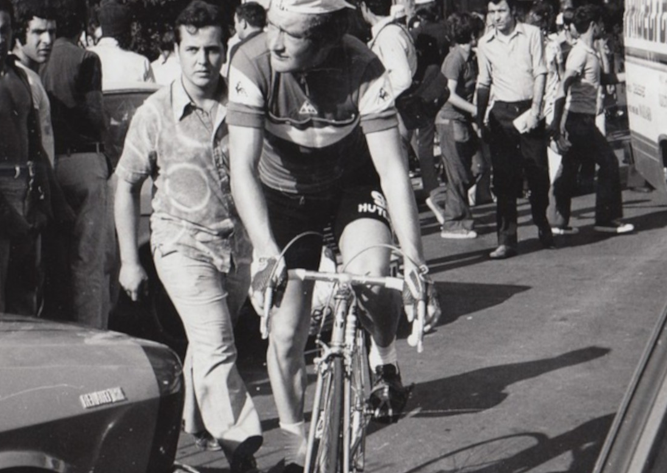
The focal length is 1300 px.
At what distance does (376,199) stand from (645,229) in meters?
7.23

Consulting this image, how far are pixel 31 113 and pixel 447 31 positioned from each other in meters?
6.94

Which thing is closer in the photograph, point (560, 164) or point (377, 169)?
point (377, 169)

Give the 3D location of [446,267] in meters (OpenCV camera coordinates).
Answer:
(0.87, 0.24, 10.04)

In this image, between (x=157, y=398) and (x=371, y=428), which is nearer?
(x=157, y=398)

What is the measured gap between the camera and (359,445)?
4.38 metres

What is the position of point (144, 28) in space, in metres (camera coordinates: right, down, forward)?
(-3.72, -4.08, 25.49)

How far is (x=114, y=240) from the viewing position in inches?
281

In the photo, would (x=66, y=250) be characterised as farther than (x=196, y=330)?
Yes

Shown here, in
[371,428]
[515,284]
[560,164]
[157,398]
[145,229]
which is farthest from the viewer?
[560,164]

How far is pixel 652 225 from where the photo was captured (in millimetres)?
11524

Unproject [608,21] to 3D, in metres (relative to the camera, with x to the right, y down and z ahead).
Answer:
(7.32, -5.74, 34.65)

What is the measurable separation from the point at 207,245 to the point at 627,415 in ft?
11.2

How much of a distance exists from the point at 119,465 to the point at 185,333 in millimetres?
3617

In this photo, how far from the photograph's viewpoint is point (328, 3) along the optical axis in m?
4.16

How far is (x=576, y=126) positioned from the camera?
11174 millimetres

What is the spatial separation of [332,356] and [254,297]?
343 mm

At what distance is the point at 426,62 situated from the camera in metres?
11.3

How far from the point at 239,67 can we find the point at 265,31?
15 centimetres

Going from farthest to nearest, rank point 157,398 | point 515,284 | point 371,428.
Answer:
point 515,284 > point 371,428 > point 157,398

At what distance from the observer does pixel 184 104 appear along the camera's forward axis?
5.16 meters

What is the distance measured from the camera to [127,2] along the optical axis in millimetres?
26341

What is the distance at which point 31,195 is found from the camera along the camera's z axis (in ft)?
20.8
